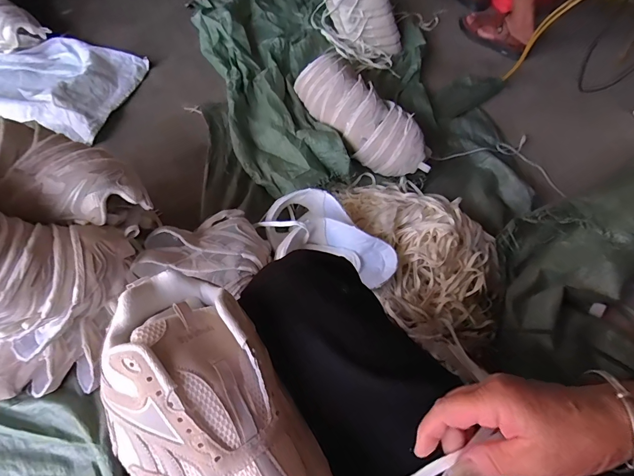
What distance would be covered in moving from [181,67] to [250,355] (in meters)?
1.117

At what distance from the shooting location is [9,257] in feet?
1.618

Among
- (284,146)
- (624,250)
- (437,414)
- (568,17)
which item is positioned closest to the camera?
(437,414)

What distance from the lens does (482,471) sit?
0.252m

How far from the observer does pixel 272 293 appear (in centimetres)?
33.1

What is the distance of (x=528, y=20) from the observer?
122.9 cm

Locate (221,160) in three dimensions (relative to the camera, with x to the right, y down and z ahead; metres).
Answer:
(-0.245, -0.199, 0.952)

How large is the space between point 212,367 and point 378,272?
500 mm

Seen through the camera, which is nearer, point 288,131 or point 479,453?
point 479,453

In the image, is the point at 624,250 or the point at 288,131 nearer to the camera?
the point at 624,250

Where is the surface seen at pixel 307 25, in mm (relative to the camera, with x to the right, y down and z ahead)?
(-33, -742, 1289)

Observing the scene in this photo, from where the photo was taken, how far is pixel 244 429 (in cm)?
26.6

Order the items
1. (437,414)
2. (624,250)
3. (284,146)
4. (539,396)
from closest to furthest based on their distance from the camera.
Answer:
1. (539,396)
2. (437,414)
3. (624,250)
4. (284,146)

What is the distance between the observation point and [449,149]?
1.072m

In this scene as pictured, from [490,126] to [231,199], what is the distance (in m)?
0.814

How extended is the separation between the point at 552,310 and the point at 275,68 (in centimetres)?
92.8

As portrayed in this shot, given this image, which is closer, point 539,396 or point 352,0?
point 539,396

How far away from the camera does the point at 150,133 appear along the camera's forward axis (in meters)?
0.991

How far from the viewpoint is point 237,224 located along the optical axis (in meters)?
0.710

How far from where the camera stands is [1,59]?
1.096 meters

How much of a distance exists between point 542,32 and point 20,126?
1.412 meters

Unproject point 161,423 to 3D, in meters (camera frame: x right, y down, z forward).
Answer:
(-0.109, 0.130, 0.258)

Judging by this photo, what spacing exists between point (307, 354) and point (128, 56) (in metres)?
1.176
